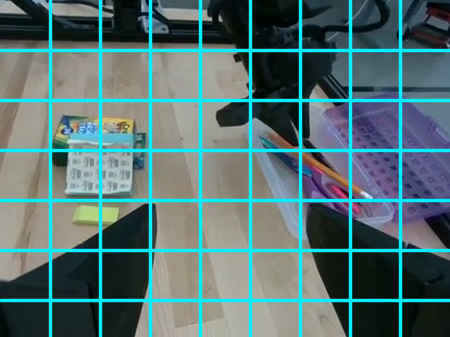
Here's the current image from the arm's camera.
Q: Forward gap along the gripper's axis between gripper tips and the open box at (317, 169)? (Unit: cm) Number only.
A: 31.5
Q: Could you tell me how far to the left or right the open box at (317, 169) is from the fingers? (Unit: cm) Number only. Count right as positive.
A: +15.1
